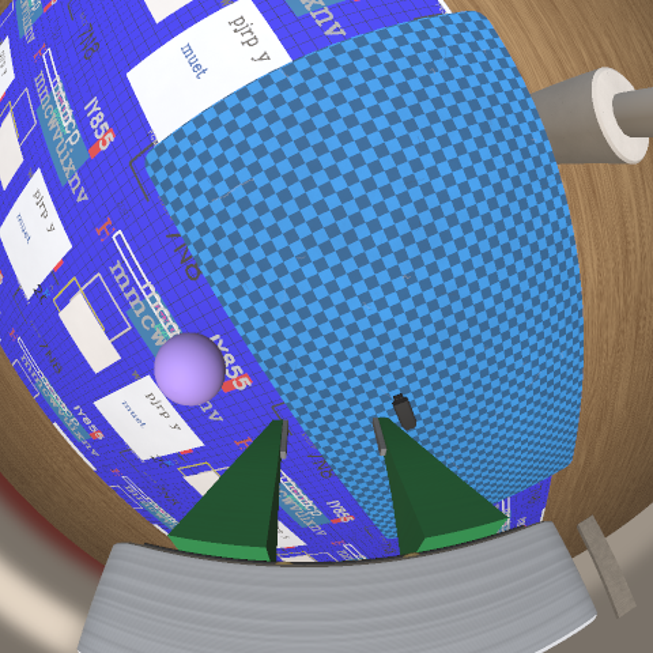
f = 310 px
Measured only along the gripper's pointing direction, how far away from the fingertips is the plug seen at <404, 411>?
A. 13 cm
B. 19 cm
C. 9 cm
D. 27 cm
C.

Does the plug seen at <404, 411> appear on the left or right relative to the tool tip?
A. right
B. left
A.

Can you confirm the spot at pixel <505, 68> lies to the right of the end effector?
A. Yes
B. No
A.

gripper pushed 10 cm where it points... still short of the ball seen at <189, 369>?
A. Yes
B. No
B.

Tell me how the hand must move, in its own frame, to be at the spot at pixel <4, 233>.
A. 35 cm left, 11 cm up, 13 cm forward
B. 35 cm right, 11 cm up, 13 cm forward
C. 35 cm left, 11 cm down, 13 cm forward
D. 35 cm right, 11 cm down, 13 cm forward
A.

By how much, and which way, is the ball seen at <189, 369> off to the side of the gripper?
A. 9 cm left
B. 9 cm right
A.

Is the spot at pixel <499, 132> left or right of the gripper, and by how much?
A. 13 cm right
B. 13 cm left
A.

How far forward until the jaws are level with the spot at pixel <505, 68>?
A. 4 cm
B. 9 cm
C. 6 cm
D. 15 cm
B.

